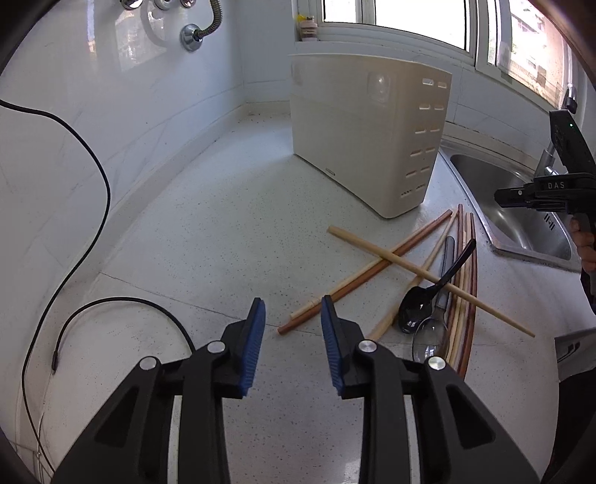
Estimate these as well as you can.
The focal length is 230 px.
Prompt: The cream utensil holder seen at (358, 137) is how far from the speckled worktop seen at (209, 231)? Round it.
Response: 19 centimetres

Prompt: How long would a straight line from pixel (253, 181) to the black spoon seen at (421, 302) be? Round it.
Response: 25 centimetres

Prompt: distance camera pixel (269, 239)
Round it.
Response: 23 centimetres

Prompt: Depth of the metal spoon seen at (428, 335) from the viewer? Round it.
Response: 14 centimetres

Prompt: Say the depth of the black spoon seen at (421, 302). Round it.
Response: 15 centimetres

